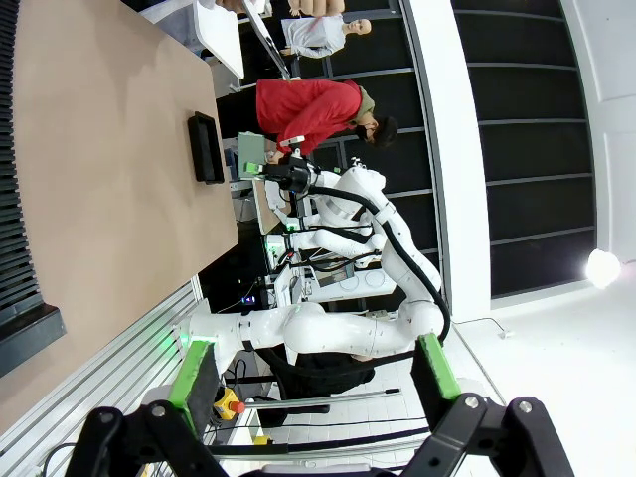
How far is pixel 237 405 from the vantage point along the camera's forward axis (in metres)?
1.037

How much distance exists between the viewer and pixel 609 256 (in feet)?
7.107

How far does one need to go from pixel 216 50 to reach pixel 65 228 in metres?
1.018

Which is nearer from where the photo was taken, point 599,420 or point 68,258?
point 68,258

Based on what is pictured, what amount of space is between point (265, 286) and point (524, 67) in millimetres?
4729

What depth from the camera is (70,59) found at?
382mm

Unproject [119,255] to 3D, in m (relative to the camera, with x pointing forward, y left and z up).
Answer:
(0.504, 0.309, -0.019)

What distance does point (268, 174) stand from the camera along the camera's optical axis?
921 mm

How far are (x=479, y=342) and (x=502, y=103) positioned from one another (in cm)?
322.1

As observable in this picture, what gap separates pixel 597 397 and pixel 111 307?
385.4 cm

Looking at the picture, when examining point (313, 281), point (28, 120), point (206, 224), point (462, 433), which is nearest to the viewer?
point (462, 433)

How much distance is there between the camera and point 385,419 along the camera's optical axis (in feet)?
10.860

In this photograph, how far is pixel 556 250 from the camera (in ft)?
15.252

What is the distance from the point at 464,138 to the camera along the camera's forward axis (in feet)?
14.126

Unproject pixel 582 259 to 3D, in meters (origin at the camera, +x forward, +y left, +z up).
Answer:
(4.638, -4.223, -0.253)

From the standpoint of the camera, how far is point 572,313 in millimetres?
4021

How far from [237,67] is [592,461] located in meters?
3.560

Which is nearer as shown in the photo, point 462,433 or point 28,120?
point 462,433

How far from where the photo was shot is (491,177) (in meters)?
4.502

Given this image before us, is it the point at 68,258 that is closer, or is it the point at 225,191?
the point at 68,258

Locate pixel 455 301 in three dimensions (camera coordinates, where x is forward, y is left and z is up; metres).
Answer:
(4.688, -1.907, -0.797)

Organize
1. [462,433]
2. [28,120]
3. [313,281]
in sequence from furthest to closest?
[313,281] → [28,120] → [462,433]

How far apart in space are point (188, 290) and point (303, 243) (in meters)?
1.131
